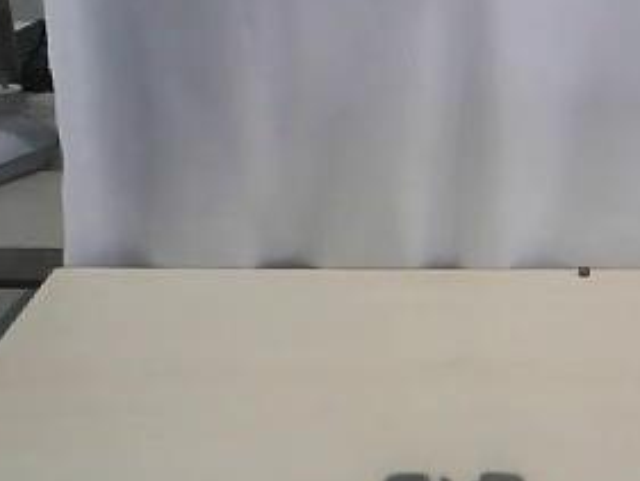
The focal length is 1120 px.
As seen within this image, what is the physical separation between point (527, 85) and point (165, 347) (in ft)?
0.797

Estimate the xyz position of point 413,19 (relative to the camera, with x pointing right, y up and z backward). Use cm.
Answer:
(5.1, 11.9, -61.3)

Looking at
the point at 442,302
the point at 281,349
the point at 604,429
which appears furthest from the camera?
the point at 442,302

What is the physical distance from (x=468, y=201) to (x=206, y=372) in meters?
0.188

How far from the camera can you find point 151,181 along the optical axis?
0.672m

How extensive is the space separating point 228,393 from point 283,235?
0.148m

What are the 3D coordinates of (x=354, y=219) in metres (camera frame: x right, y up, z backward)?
(0.020, 0.012, -0.669)

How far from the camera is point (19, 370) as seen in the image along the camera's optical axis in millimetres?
586

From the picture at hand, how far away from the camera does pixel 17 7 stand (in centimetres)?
114.1

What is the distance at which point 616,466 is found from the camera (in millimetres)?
477

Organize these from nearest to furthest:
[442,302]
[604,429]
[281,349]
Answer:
[604,429] → [281,349] → [442,302]

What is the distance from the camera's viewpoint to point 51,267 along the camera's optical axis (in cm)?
74.1

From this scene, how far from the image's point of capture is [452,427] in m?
0.515

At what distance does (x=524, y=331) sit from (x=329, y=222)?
0.463 feet

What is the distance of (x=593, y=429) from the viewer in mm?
505

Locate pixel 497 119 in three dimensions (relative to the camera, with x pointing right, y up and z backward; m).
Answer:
(0.100, 0.069, -0.632)

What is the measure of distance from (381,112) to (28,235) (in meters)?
0.261

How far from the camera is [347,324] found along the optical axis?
0.614 meters

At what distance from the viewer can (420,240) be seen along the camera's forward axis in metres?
0.670

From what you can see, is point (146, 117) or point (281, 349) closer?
point (281, 349)

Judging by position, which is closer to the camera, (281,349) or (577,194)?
(281,349)

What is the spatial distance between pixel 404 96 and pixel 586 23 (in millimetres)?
108

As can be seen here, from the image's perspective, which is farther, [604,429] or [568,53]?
[568,53]
